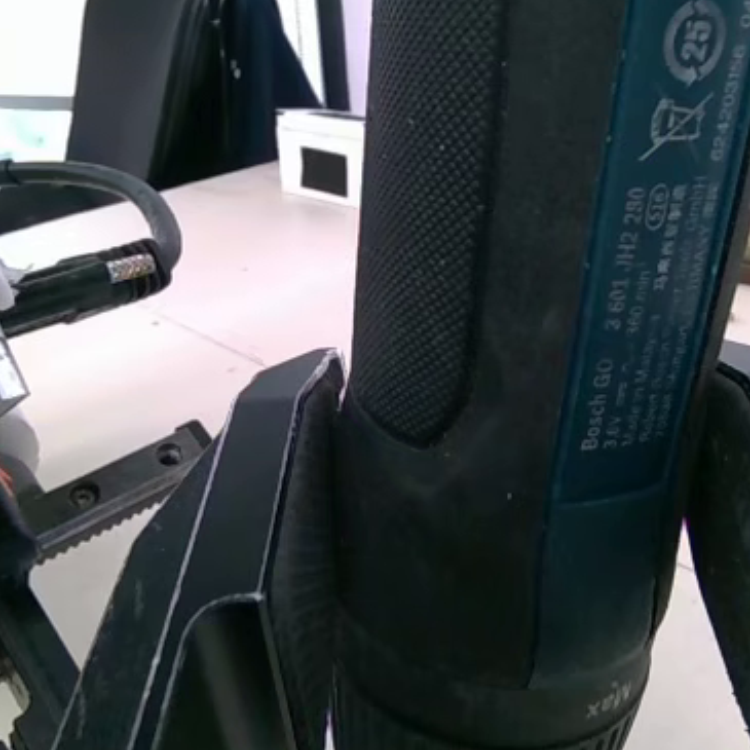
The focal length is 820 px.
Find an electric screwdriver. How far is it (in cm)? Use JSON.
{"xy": [586, 11], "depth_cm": 5.8}
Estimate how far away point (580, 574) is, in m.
0.075
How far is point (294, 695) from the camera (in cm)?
6.6
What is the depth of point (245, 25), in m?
0.871
